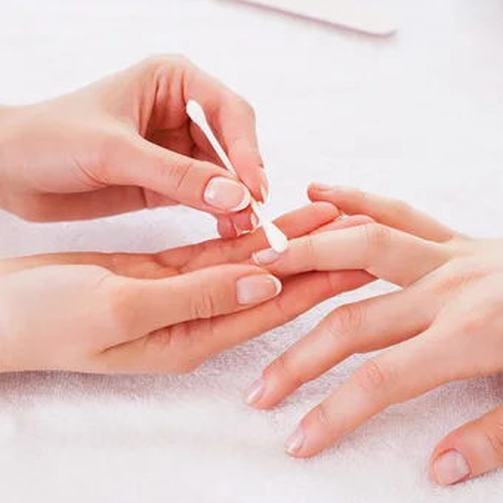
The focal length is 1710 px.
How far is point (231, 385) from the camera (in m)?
0.698
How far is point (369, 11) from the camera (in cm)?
94.0
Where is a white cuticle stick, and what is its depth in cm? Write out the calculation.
Location: (228, 164)
Opposite edges: (188, 102), (283, 252)
Size in pixels = sqrt((283 - 188)^2 + (252 - 102)^2) = 178 px
Real size ≈ 7.3 cm
Depth = focal length * real size / size in pixels = 1710 * 7.3 / 178 = 70.1 cm
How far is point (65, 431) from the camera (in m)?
0.678
